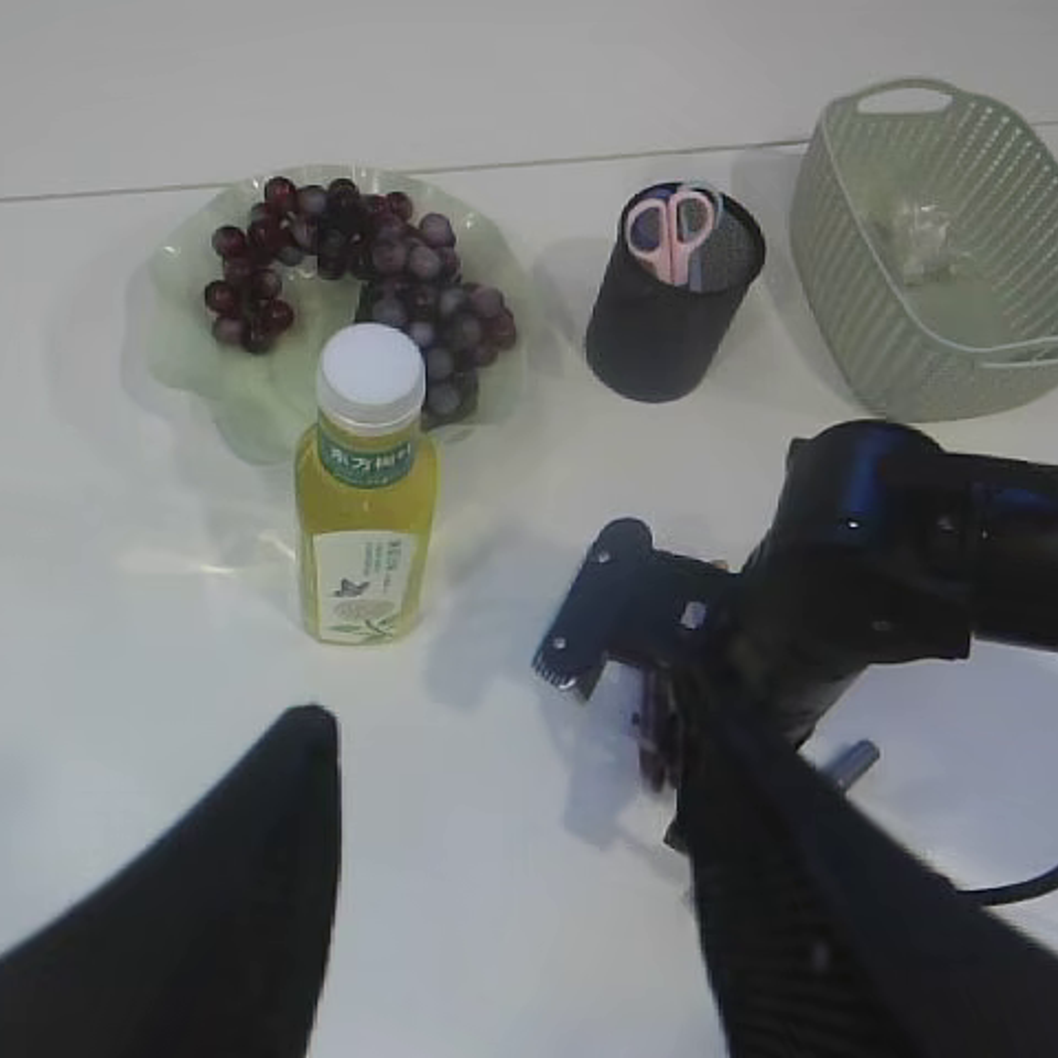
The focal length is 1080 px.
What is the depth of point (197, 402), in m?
0.619
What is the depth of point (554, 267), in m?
0.706
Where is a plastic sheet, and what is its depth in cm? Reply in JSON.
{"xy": [922, 228], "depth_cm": 70.8}
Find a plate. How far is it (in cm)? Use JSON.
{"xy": [179, 364], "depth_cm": 58.3}
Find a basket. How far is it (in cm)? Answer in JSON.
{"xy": [1028, 309], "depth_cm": 70.4}
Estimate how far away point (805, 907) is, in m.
0.083
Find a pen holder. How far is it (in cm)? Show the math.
Pixel: (664, 331)
Edges: (604, 276), (733, 313)
Span in the image = √((733 − 604)² + (313 − 276)²) = 134 px
Real span ≈ 7.5 cm
Depth = focal length × real span ÷ span in the image = 1080 × 7.5 ÷ 134 = 60.4 cm
